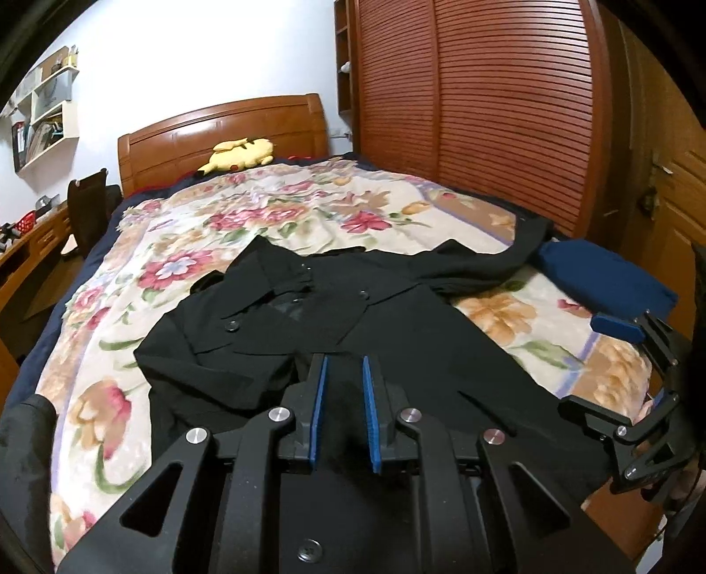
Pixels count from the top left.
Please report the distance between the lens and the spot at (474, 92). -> 26.8 inches
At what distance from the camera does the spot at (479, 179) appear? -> 32.9 inches
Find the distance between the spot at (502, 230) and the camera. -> 23.0 inches
